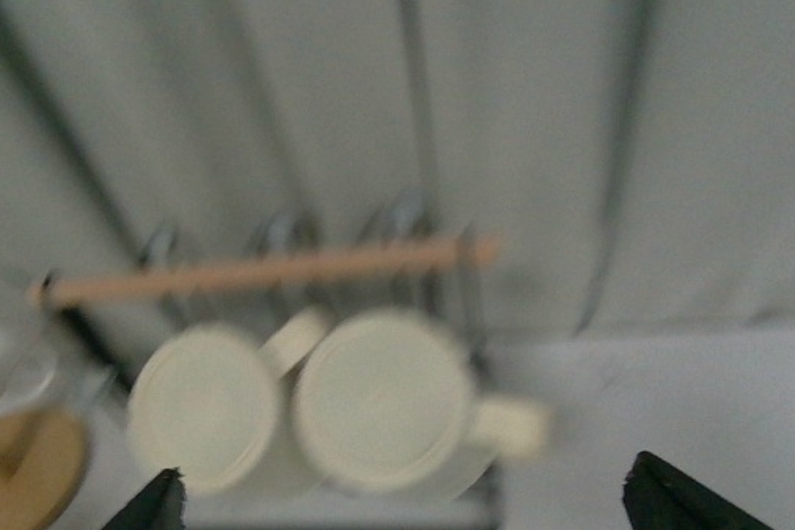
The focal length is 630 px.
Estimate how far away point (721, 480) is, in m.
0.35
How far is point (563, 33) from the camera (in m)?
0.24
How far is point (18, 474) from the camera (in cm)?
47.2
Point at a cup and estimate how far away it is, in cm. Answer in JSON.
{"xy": [208, 397], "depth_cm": 26.9}
